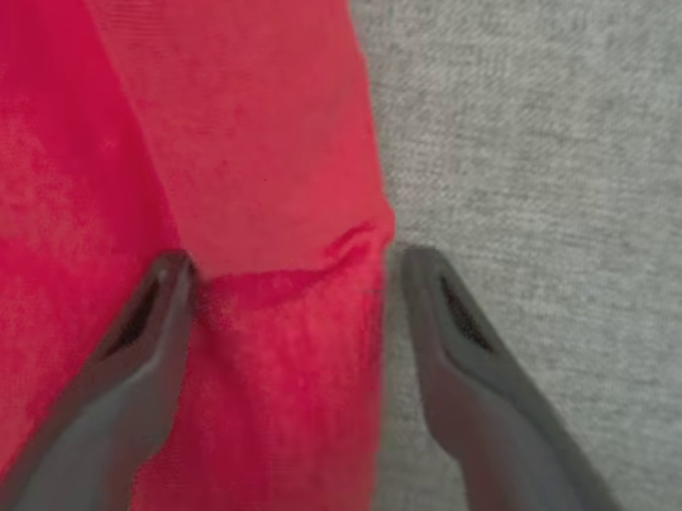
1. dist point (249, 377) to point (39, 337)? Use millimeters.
37
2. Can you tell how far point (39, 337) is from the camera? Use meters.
0.102
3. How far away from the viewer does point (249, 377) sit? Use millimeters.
100
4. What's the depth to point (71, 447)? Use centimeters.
7.0
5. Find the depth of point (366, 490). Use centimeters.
10.2
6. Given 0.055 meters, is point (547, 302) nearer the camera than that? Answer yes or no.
no
